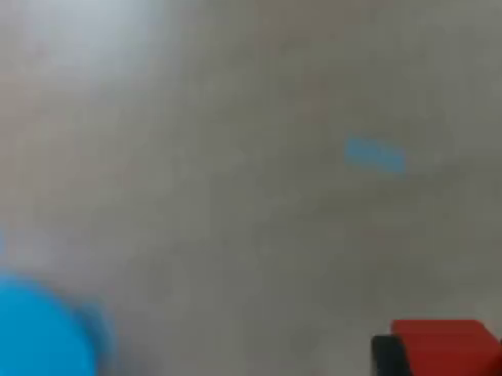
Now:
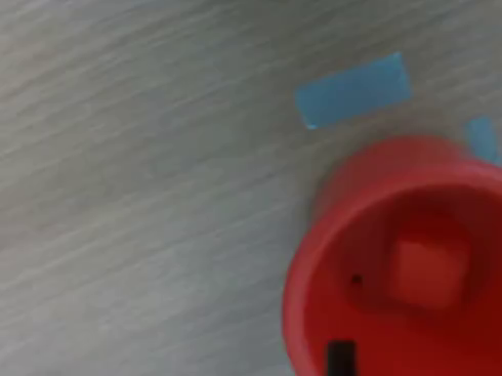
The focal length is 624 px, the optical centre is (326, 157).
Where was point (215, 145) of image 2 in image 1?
out of view
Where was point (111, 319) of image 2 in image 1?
out of view
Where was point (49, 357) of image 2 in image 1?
out of view
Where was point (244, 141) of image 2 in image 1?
out of view
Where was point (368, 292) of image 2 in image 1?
out of view
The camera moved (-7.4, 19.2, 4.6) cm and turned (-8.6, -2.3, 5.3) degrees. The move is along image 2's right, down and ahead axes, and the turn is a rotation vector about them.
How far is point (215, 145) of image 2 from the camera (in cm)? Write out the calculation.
In image 1: out of view, so can't triangulate
Estimated depth ≈ 24.8 cm
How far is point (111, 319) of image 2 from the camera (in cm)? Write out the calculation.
In image 1: out of view, so can't triangulate
Estimated depth ≈ 26.8 cm
